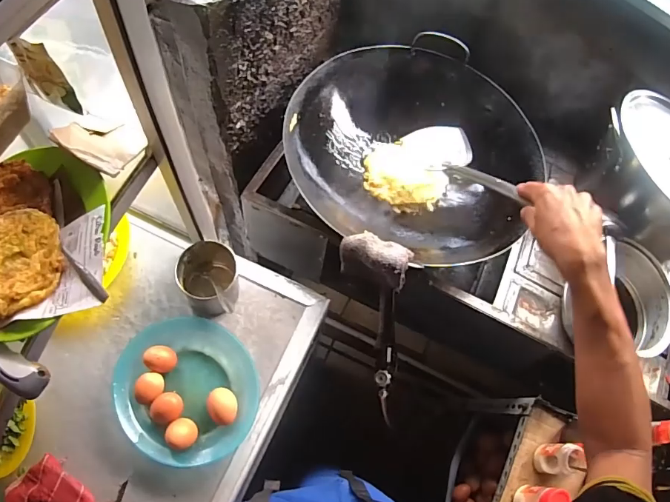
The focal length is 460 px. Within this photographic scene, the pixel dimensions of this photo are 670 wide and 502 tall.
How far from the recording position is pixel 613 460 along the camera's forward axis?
1.070 feet

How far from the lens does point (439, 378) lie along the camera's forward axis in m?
1.42

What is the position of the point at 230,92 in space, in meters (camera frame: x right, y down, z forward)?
(-0.160, -0.247, 0.662)

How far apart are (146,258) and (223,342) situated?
20.1cm

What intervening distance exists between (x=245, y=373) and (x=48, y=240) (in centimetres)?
34.6

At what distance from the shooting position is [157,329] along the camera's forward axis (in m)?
0.66

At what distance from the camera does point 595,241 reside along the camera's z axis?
15.57 inches

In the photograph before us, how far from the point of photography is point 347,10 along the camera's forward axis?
91.2 cm

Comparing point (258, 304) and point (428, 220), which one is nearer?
point (258, 304)

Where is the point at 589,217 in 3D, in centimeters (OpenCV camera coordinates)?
(26.2, -3.8, 41.7)

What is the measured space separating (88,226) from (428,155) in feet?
1.94

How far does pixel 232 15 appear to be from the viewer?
0.56 m

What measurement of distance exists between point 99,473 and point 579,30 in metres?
1.13

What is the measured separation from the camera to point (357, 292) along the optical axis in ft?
3.03

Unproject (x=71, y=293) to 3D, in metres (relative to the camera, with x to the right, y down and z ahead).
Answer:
(-0.240, 0.036, 0.364)

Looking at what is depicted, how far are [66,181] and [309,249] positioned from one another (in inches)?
19.44

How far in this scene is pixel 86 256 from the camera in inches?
14.94

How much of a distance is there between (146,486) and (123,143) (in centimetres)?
49.7

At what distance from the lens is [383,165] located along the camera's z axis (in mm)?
871
